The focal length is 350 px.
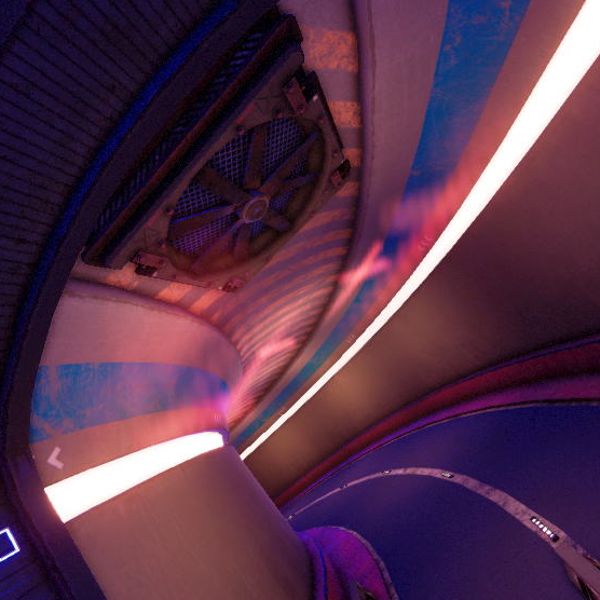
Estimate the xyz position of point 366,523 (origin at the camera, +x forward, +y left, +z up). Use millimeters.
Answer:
(17879, -3599, -12043)

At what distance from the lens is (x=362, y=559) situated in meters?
14.5

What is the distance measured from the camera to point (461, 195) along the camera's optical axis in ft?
44.1

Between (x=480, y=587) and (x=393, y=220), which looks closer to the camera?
(x=480, y=587)

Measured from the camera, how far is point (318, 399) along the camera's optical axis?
3810 cm

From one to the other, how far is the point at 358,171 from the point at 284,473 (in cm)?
4070

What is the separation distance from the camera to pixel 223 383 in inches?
707

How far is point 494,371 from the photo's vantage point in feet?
62.7

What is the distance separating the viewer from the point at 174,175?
6632mm

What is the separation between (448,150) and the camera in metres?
11.6

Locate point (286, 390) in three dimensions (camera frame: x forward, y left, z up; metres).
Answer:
(38.98, 1.44, -10.32)

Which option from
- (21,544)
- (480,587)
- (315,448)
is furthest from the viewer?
(315,448)

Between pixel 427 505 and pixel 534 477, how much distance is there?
17.7 feet

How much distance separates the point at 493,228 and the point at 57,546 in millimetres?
15914

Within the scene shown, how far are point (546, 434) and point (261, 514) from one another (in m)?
11.3

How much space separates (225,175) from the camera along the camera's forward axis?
322 inches

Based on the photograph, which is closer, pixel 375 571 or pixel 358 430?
pixel 375 571

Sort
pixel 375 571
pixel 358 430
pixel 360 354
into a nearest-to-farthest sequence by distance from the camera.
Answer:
pixel 375 571
pixel 360 354
pixel 358 430

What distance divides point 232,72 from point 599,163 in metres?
9.07

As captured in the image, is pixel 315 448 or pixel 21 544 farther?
pixel 315 448

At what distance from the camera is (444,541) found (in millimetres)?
11394

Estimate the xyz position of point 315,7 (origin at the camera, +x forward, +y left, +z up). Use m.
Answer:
(6.81, -0.32, 5.54)

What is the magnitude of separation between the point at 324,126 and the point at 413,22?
8.54 feet
